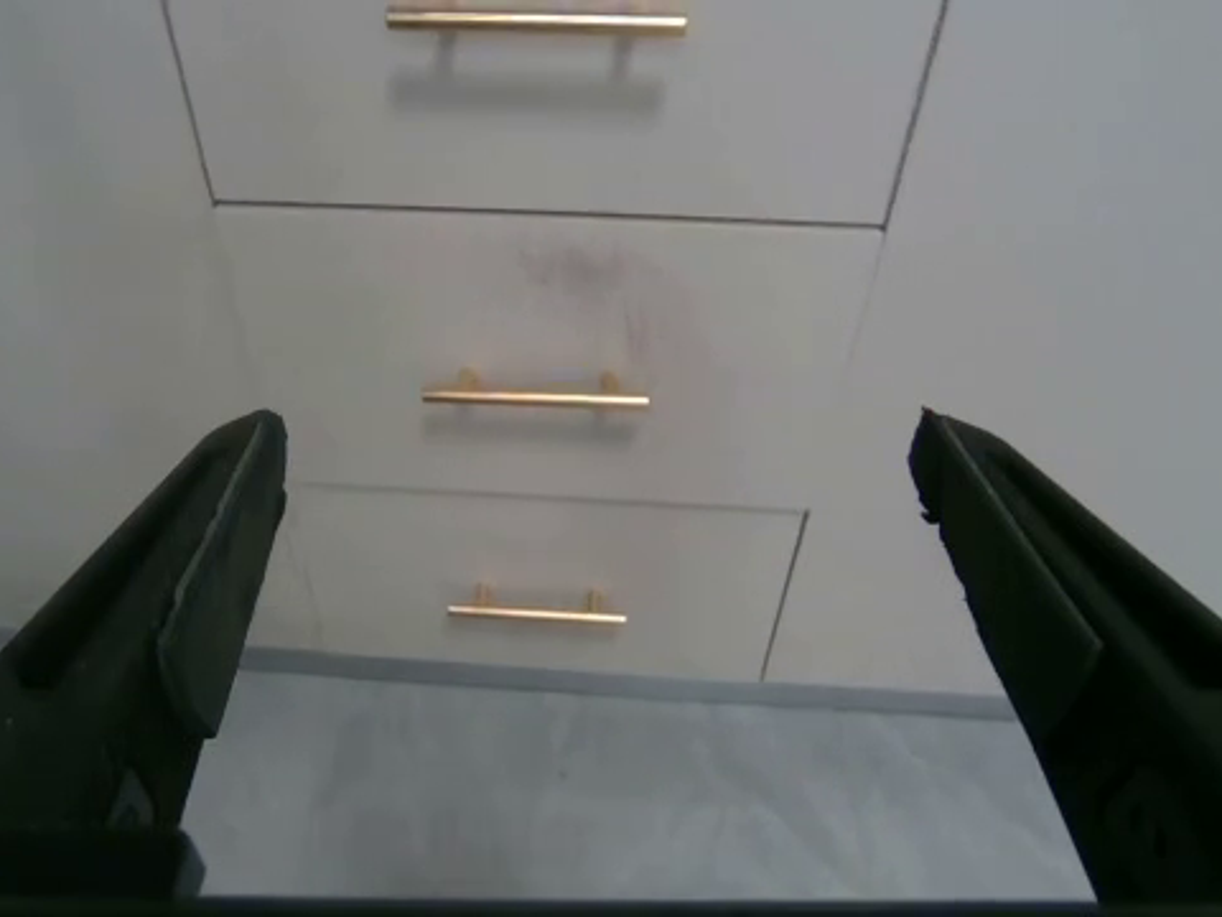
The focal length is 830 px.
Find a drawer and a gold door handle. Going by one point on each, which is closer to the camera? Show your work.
Drawer: pixel (737, 118), depth ≈ 43.0 cm
Gold door handle: pixel (482, 610), depth ≈ 65.9 cm
Depths: 43.0 < 65.9
Closer: drawer
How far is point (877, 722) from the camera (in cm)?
80.4
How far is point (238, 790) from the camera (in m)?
0.769
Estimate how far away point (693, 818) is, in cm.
73.3
